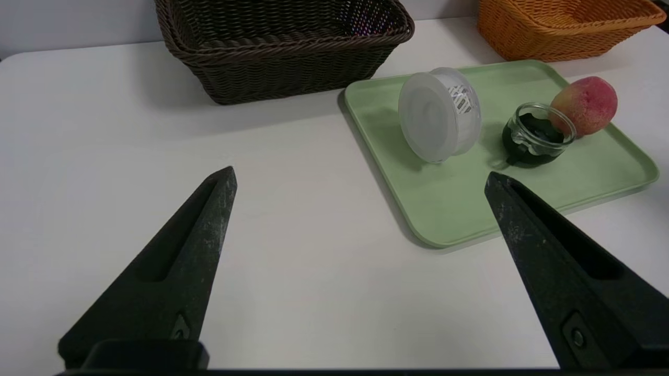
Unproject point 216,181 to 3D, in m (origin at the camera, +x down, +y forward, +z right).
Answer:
(-0.003, 0.112, -0.039)

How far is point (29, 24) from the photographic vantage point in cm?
43.7

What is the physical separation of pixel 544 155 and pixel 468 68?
0.202 metres

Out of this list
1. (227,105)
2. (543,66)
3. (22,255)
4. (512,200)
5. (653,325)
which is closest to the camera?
(653,325)

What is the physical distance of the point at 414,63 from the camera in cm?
54.8

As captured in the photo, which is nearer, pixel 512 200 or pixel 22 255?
pixel 512 200

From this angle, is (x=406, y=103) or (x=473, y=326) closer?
(x=473, y=326)

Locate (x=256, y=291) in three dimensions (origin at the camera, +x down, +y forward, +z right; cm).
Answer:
(9.4, 31.1, -7.2)

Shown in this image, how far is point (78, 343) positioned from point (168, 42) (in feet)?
1.158

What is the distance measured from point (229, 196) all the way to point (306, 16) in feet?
1.625

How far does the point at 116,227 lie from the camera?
1.088ft

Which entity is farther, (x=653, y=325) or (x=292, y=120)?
(x=292, y=120)

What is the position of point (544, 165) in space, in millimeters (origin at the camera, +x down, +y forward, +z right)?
(-33, 442, 280)

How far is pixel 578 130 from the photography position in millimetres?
463

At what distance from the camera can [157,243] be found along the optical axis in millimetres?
84

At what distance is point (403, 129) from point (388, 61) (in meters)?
0.169

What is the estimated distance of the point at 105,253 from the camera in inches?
12.46

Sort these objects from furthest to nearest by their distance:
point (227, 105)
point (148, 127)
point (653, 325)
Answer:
point (227, 105) → point (148, 127) → point (653, 325)

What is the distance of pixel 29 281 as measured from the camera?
0.295 metres

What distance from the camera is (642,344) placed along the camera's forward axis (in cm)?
6.2

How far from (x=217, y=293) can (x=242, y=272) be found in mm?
29

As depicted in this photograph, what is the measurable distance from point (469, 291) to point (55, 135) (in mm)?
490

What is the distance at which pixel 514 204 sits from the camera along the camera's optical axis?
0.346 feet
